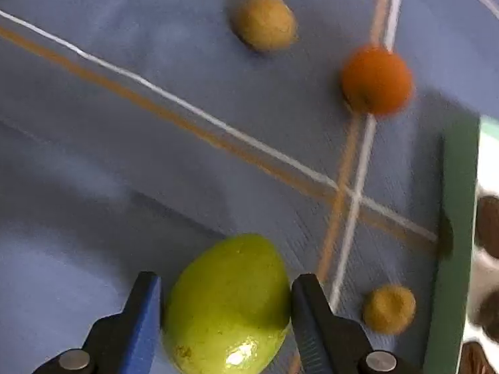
* **the green fruit at (228,305) distance from the pale round fruit at (261,20) (m):** 0.119
* **required jaw opening for the pale round fruit at (261,20) (m):** 0.028
